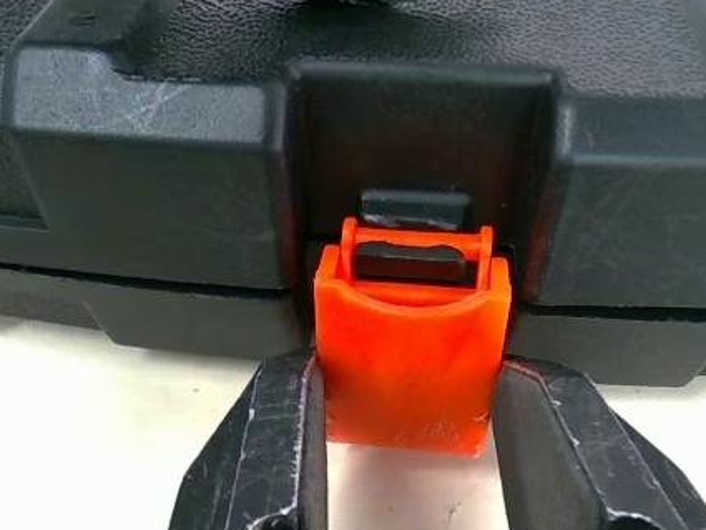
How wide is the orange latch at <407, 348>, so I know how far to open the claw (inches)?
Answer:
1.0 inches.
Depth estimate for the orange latch at <407, 348>, please. (Unit: inches)
Answer:
3.6 inches.
